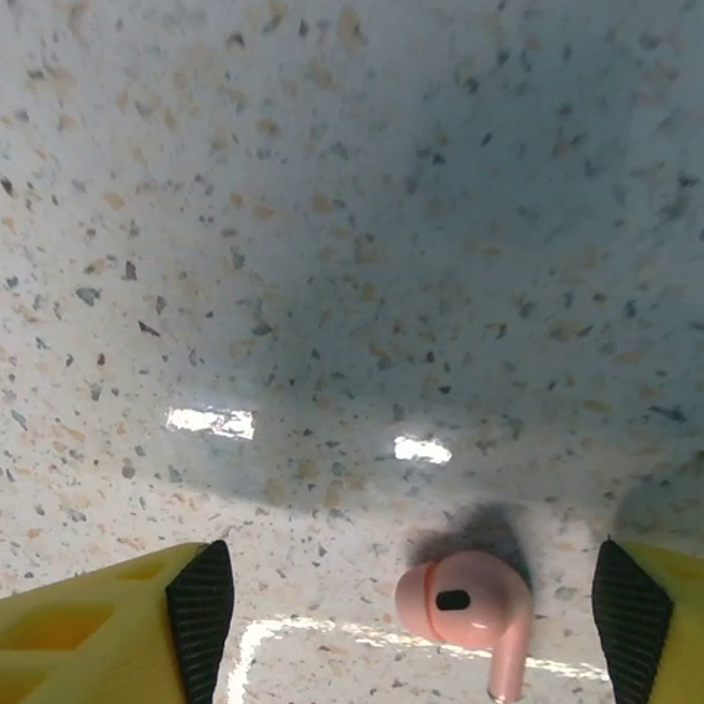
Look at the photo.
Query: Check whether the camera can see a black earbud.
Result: No.
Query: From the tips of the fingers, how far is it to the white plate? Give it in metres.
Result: I can't find the white plate in this picture.
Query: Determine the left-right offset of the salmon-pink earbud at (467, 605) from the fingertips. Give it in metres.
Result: From here, 0.009m right.
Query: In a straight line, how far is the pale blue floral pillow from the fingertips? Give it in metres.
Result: I can't answer that: there isn't a pale blue floral pillow in the photo.
